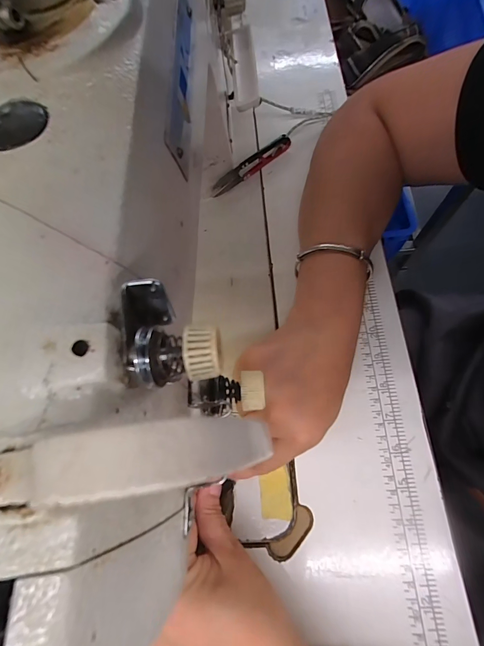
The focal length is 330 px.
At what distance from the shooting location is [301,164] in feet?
1.194

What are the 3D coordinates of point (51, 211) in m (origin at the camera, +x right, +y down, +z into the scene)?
(-0.055, -0.032, 0.093)

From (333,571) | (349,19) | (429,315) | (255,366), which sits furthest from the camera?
(349,19)

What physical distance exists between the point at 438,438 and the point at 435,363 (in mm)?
92

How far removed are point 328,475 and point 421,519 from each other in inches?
2.88

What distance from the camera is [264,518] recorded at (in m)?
0.258

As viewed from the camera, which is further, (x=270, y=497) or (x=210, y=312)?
(x=210, y=312)

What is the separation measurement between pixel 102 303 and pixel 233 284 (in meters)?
0.239

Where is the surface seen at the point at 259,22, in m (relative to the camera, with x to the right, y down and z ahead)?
(0.026, -0.430, 0.465)

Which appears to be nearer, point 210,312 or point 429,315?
point 210,312

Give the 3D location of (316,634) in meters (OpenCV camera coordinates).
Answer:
(0.053, 0.222, 0.232)

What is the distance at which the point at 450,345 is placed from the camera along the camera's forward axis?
41.0 cm

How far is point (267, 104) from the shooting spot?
369mm

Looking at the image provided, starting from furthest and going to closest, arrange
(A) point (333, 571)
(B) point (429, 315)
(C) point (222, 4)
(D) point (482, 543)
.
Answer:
(B) point (429, 315), (D) point (482, 543), (C) point (222, 4), (A) point (333, 571)

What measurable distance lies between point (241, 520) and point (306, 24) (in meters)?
0.608

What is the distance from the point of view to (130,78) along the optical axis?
0.384 feet

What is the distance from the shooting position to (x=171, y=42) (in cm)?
14.5

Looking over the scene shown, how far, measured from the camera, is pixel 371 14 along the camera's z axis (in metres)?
0.657

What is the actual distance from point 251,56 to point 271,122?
6.7 cm

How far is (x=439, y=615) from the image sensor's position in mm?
229

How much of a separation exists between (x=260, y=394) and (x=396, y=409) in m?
0.169

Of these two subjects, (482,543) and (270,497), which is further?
(482,543)

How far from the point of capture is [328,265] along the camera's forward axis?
255 mm
